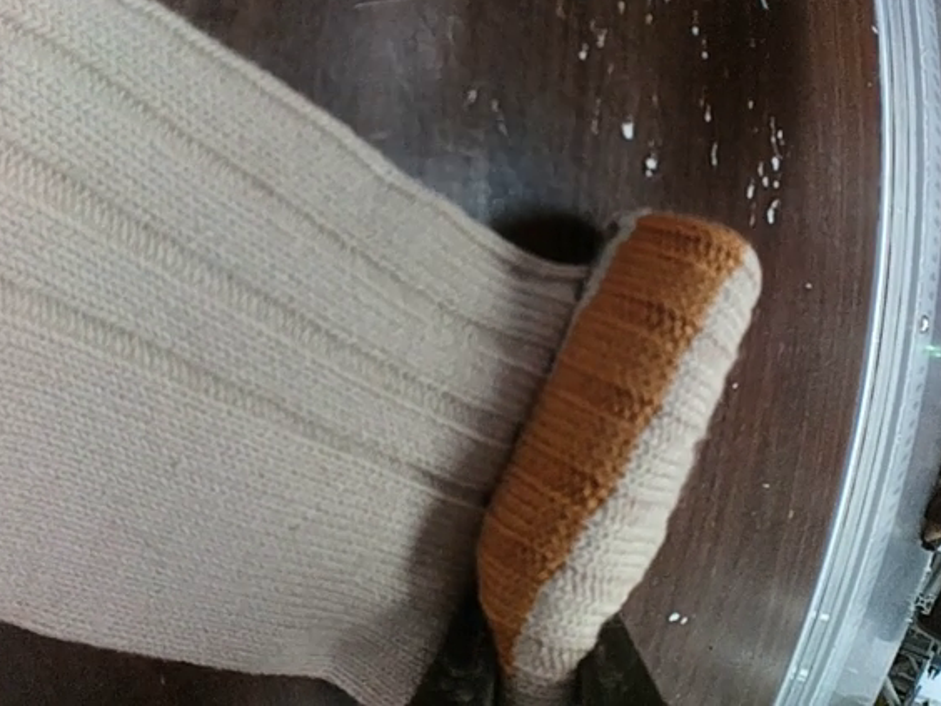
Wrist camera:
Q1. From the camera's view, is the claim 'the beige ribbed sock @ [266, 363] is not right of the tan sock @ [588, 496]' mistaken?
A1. no

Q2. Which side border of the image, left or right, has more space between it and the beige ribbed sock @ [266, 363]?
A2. right

